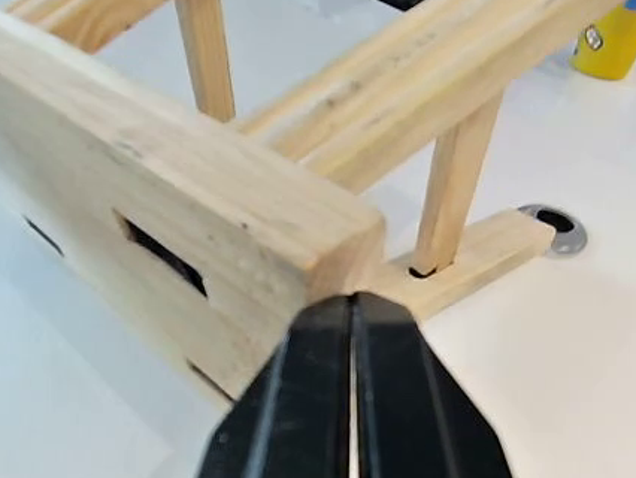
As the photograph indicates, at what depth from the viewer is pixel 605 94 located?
519 millimetres

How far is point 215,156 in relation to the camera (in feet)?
0.359

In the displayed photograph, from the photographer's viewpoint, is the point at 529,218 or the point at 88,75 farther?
the point at 529,218

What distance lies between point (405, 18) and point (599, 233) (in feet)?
0.851

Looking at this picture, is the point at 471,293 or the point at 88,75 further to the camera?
the point at 471,293

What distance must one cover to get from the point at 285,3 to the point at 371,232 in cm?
65.6

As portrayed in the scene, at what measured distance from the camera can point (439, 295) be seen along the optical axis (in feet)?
0.910

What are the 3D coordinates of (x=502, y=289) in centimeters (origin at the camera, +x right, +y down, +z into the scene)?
(12.6, 3.4, 30.2)

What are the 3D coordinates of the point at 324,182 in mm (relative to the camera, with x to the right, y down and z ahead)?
(2, -12, 101)

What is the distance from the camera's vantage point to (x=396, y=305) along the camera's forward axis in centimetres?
8.4

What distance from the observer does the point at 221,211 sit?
98 millimetres

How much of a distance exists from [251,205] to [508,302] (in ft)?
0.805

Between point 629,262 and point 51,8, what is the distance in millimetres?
381

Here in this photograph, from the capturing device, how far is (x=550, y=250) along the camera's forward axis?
1.073 feet

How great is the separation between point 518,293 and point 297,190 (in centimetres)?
24.8

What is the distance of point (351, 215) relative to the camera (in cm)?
9.5

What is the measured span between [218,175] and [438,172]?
15.4cm

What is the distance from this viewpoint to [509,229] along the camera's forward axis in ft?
1.063

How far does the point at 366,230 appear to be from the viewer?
0.093 metres

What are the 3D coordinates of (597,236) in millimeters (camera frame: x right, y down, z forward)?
(216, -2, 343)
